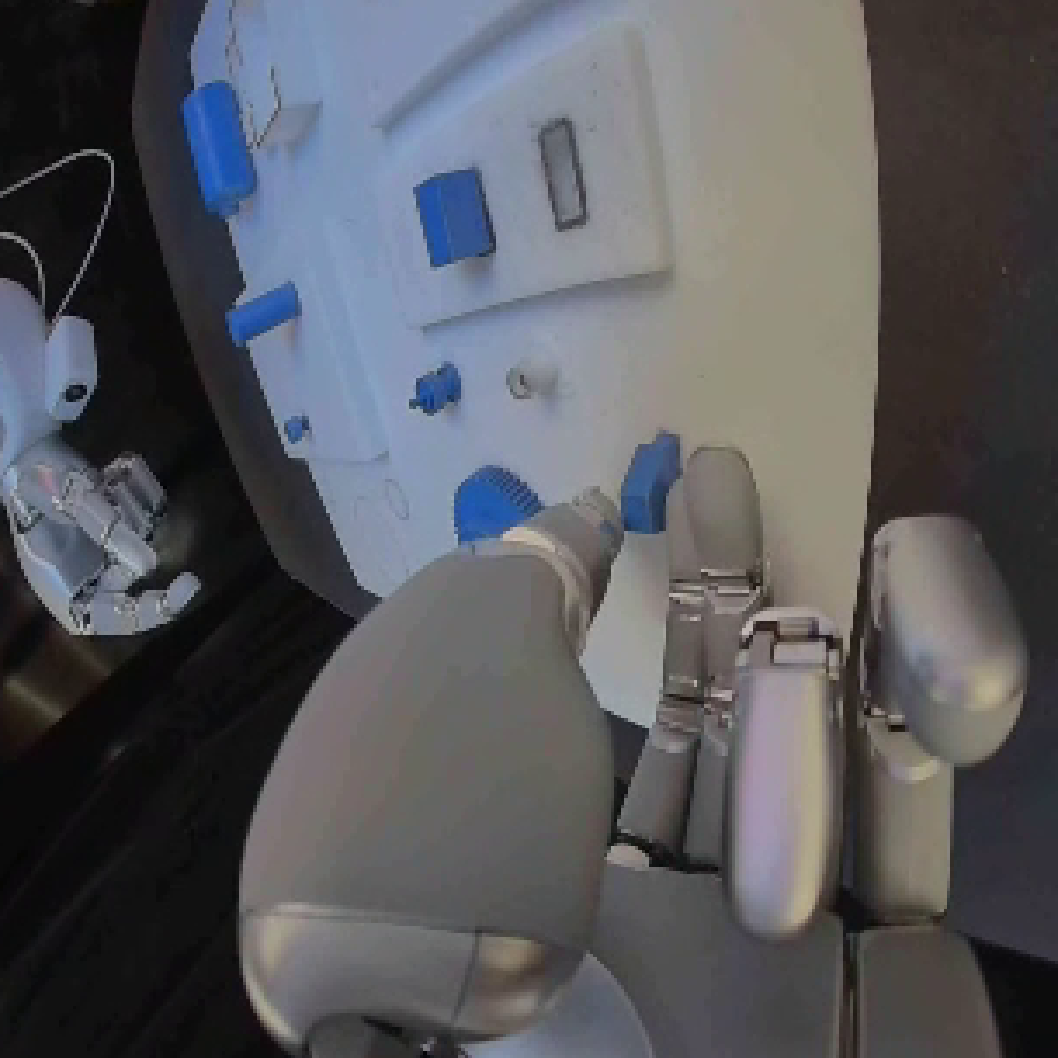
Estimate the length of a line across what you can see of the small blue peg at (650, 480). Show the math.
True size ≈ 3.0 cm
Opposite edges: (634, 532), (666, 430)
Size in pixels = √((666 - 634)² + (532 - 430)²) = 107 px
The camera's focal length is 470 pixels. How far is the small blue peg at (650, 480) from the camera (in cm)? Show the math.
Distance = focal length · true size / size in pixels = 470 · 3.0 / 107 = 13.2 cm
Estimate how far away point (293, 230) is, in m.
0.200
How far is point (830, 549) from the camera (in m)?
0.130
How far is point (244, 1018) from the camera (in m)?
0.490
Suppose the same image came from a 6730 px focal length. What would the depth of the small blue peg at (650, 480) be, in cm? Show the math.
Distance = focal length · true size / size in pixels = 6730 · 3.0 / 107 = 188.7 cm
